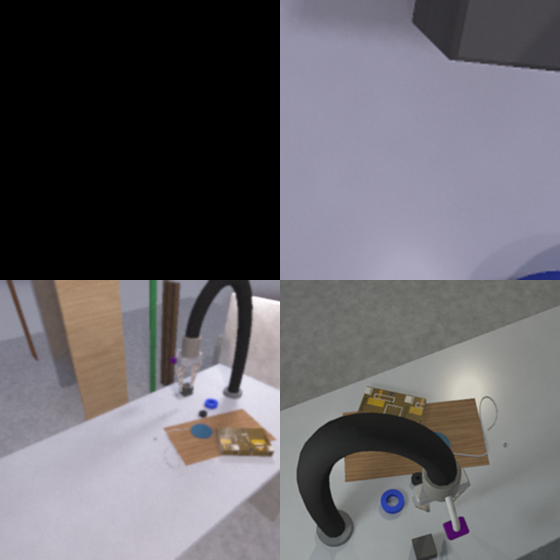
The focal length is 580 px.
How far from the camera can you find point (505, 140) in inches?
8.15

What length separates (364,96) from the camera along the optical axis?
0.628 feet

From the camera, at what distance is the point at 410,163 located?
20.4 cm

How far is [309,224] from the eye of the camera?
0.674ft

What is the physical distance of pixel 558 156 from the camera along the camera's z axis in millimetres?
213
